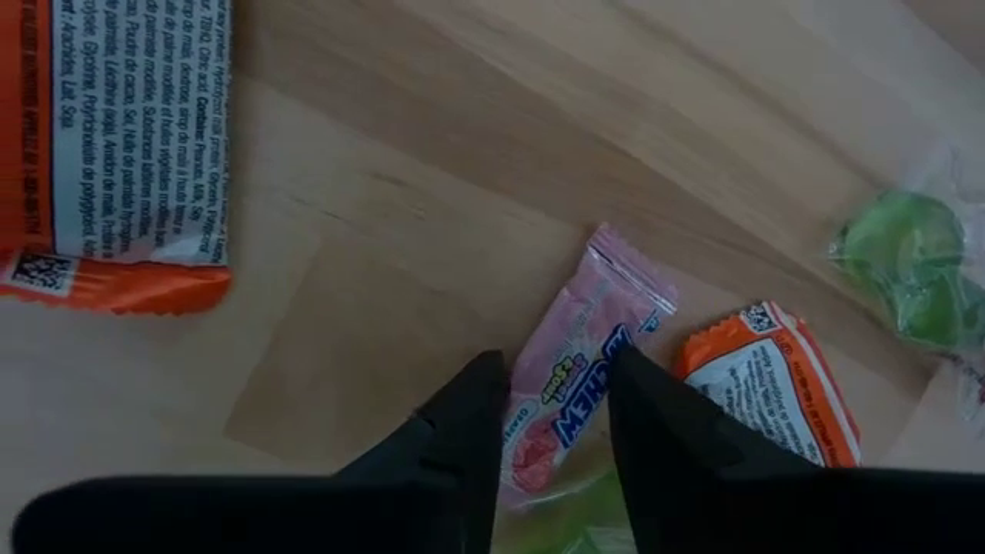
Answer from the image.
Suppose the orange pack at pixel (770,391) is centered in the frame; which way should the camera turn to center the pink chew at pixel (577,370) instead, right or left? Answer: left
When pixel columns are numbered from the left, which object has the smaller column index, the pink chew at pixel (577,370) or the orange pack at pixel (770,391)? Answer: the pink chew
